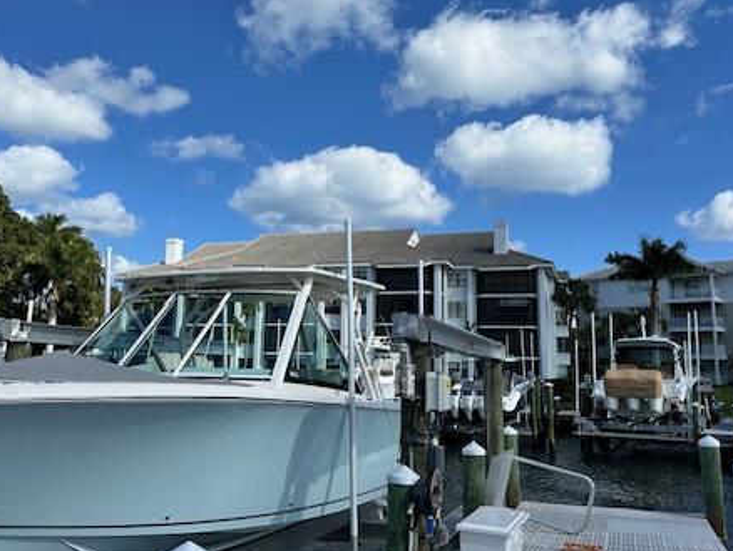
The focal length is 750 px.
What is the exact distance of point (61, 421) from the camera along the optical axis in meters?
5.42

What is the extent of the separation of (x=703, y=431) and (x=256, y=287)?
21.6 m

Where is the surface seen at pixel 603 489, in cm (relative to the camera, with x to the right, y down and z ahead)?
(610, 552, 1993)

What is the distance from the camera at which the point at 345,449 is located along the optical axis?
8.24 metres

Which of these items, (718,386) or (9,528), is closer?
(9,528)

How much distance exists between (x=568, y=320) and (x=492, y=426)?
40.3 meters

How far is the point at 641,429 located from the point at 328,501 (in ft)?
67.3

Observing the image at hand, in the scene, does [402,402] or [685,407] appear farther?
[685,407]

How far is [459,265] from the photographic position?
4535cm

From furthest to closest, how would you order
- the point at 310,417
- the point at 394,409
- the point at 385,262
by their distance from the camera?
the point at 385,262 → the point at 394,409 → the point at 310,417

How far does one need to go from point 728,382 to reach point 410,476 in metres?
56.7

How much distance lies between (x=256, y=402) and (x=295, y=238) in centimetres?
4333

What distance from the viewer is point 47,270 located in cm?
3596

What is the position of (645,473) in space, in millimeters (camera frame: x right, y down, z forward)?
(8263, 5853, 22935)

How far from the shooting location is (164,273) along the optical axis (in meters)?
7.95

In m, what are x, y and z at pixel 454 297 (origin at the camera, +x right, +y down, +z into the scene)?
(5.24, 1.29, 45.34)

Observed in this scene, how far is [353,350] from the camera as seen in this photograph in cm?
822

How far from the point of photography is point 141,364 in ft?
25.5

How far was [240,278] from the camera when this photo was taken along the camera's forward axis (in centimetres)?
791

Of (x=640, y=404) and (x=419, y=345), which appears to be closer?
(x=419, y=345)

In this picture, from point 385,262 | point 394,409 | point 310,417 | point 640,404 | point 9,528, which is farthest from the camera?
point 385,262

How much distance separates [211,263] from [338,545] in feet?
107

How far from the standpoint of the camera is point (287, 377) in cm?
753
